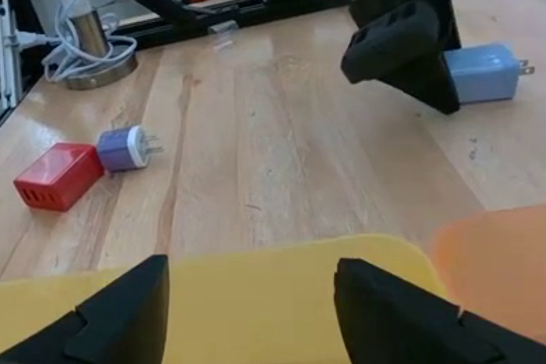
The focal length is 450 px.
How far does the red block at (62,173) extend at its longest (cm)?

6.8

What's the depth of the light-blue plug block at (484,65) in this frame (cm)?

32.0

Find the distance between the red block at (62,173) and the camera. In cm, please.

33.6

